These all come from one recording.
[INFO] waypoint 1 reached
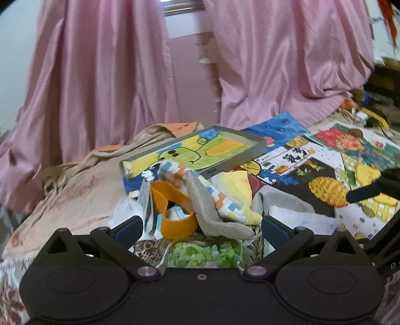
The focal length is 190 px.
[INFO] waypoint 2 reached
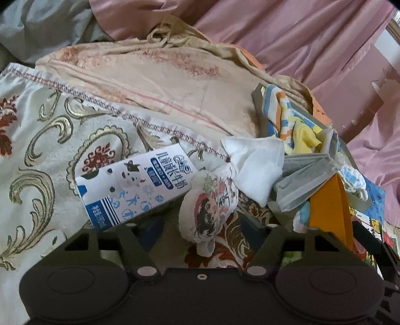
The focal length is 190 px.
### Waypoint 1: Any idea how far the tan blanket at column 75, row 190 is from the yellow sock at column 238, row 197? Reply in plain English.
Going straight from the tan blanket at column 75, row 190 to the yellow sock at column 238, row 197 covers 50.0 centimeters.

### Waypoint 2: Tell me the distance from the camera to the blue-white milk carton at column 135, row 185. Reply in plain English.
The blue-white milk carton at column 135, row 185 has a depth from the camera of 15.1 centimeters.

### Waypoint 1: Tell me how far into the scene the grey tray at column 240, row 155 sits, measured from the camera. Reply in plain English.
From the look of it, the grey tray at column 240, row 155 is 43.4 centimeters from the camera.

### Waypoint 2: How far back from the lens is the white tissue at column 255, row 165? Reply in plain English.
The picture puts the white tissue at column 255, row 165 at a depth of 22.1 centimeters.

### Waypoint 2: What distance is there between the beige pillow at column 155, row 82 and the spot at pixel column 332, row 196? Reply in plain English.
The distance of the beige pillow at column 155, row 82 from the spot at pixel column 332, row 196 is about 30.5 centimeters.

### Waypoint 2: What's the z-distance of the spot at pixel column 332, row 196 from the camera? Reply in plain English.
In camera coordinates, the spot at pixel column 332, row 196 has a depth of 17.1 centimeters.

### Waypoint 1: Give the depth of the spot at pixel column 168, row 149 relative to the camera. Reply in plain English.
The picture puts the spot at pixel column 168, row 149 at a depth of 59.5 centimeters.

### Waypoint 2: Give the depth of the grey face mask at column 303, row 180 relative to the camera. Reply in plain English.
The distance from the camera to the grey face mask at column 303, row 180 is 20.3 centimeters.

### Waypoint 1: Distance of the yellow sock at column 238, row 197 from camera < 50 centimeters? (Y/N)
Y

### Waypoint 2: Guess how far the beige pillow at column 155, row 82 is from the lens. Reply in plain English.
The distance from the camera to the beige pillow at column 155, row 82 is 27.9 centimeters.

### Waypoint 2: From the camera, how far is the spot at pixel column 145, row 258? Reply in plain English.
The camera's distance to the spot at pixel column 145, row 258 comes out to 6.6 centimeters.

